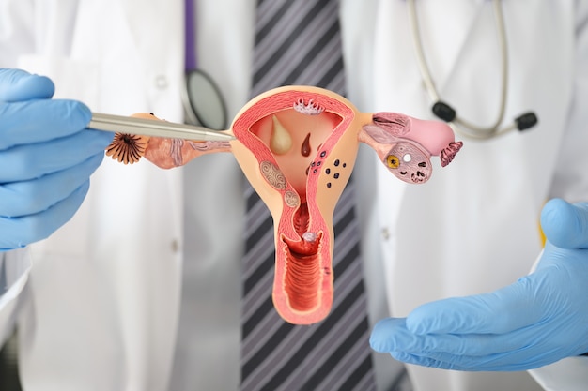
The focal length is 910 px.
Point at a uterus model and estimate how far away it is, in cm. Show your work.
Position in the image: (303, 173)
Edge pixels: (112, 157), (453, 157)
Size in the image = 453 - 112 = 341 px
Real size ≈ 17.0 cm
Distance = focal length × real size / size in the image = 910 × 17.0 / 341 = 45.4 cm
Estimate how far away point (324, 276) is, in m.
0.436
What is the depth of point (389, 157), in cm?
45.7
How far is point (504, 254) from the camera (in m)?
0.595
